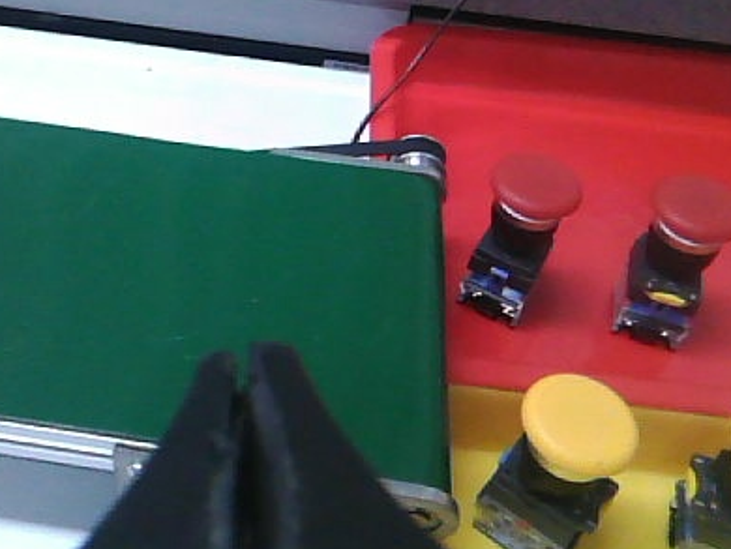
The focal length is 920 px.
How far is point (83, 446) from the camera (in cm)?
31.1
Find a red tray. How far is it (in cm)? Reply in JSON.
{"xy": [638, 115], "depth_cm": 54.9}
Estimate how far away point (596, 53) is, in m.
0.538
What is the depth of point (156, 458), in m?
0.086
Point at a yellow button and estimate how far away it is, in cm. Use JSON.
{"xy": [583, 433], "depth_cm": 31.0}
